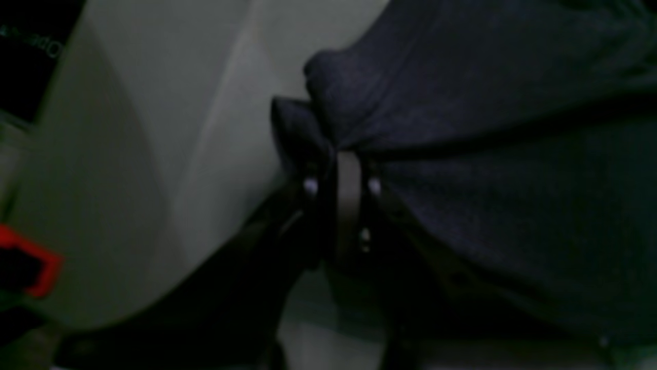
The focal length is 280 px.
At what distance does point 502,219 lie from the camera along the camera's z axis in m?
0.158

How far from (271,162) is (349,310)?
11.4 centimetres

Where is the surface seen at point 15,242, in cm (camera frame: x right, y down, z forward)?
(-20.8, 3.6, 17.7)

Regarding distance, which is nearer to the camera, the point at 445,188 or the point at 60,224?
the point at 445,188

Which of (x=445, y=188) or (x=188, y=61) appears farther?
(x=188, y=61)

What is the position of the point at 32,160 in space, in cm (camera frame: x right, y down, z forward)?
(-20.4, -1.8, 18.5)

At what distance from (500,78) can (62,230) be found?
0.298 m

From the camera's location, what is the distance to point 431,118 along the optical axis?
0.160 m

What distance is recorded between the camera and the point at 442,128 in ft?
0.517

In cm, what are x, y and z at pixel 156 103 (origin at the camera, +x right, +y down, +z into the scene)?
(-12.1, -5.8, 18.9)

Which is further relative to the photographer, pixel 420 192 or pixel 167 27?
pixel 167 27

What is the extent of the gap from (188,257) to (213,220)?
30mm

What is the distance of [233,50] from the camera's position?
19.4 cm

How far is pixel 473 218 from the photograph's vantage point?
157 mm

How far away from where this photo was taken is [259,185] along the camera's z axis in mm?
192

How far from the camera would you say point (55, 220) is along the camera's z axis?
0.185 metres

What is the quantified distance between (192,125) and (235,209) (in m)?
0.065

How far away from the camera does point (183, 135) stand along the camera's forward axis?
0.190 m

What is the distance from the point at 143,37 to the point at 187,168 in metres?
0.096

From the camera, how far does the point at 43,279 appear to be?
0.579 ft

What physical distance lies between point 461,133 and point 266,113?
4.98 inches
